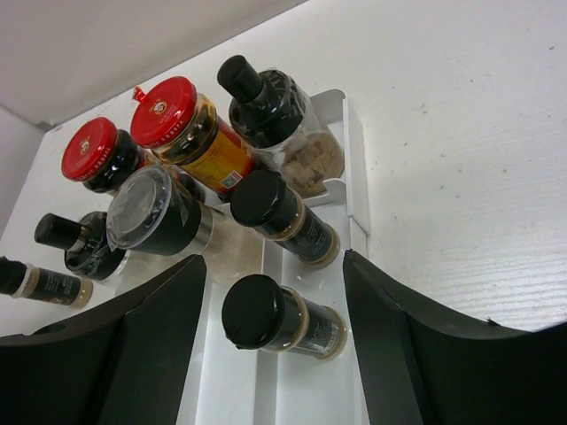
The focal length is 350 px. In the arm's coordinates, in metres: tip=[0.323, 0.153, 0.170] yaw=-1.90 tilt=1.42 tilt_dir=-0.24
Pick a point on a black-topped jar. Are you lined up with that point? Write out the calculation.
Black-topped jar: pixel (267, 316)
Spot straight below the gripper: (377, 326)
Offset right in the picture: about -0.029 m
Offset up in the picture: about -0.012 m (as if seen from straight overhead; perspective puts the point's pixel above the landing spot)
Picture right, in the arm's axes = (cos(yaw), sin(yaw)) = (cos(-1.90), sin(-1.90)) = (-0.323, -0.946)
Picture up, in the arm's axes = (-sin(yaw), cos(yaw)) = (0.946, -0.323)
Move = offset right * picture right + offset up * picture up = -0.029 * (-0.323, -0.946) + (-0.012) * (0.946, -0.323) = (-0.002, 0.031) m
Target = tip + move = (0.323, 0.153) + (-0.002, 0.031) = (0.321, 0.184) m
Distance to move = sqrt((-0.002)^2 + 0.031^2) = 0.031 m
Lined up (within 0.02 m)? 0.031 >= 0.02, so no
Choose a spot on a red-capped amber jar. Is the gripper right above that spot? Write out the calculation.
Red-capped amber jar: pixel (178, 124)
Spot straight below the gripper: (377, 326)
Offset right in the picture: about -0.091 m
Offset up in the picture: about 0.133 m
Picture right, in the arm's axes = (cos(yaw), sin(yaw)) = (cos(-1.90), sin(-1.90)) = (-0.323, -0.946)
Picture up, in the arm's axes = (-sin(yaw), cos(yaw)) = (0.946, -0.323)
Move = offset right * picture right + offset up * picture up = -0.091 * (-0.323, -0.946) + 0.133 * (0.946, -0.323) = (0.155, 0.043) m
Target = tip + move = (0.323, 0.153) + (0.155, 0.043) = (0.478, 0.196) m
Distance to move = sqrt(0.155^2 + 0.043^2) = 0.161 m
Lined up (within 0.02 m)? 0.161 >= 0.02, so no
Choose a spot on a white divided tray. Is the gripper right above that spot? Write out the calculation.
White divided tray: pixel (244, 387)
Spot straight below the gripper: (377, 326)
Offset right in the picture: about -0.118 m
Offset up in the picture: about -0.037 m
Picture right, in the arm's axes = (cos(yaw), sin(yaw)) = (cos(-1.90), sin(-1.90)) = (-0.323, -0.946)
Picture up, in the arm's axes = (-sin(yaw), cos(yaw)) = (0.946, -0.323)
Move = offset right * picture right + offset up * picture up = -0.118 * (-0.323, -0.946) + (-0.037) * (0.946, -0.323) = (0.003, 0.124) m
Target = tip + move = (0.323, 0.153) + (0.003, 0.124) = (0.326, 0.277) m
Distance to move = sqrt(0.003^2 + 0.124^2) = 0.124 m
Lined up (within 0.02 m)? 0.124 >= 0.02, so no
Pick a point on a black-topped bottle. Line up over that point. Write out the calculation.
Black-topped bottle: pixel (272, 114)
Spot straight below the gripper: (377, 326)
Offset right in the picture: about -0.023 m
Offset up in the picture: about 0.129 m
Picture right, in the arm's axes = (cos(yaw), sin(yaw)) = (cos(-1.90), sin(-1.90)) = (-0.323, -0.946)
Picture up, in the arm's axes = (-sin(yaw), cos(yaw)) = (0.946, -0.323)
Move = offset right * picture right + offset up * picture up = -0.023 * (-0.323, -0.946) + 0.129 * (0.946, -0.323) = (0.129, -0.020) m
Target = tip + move = (0.323, 0.153) + (0.129, -0.020) = (0.452, 0.133) m
Distance to move = sqrt(0.129^2 + (-0.020)^2) = 0.131 m
Lined up before moving (within 0.02 m)? 0.131 >= 0.02, so no
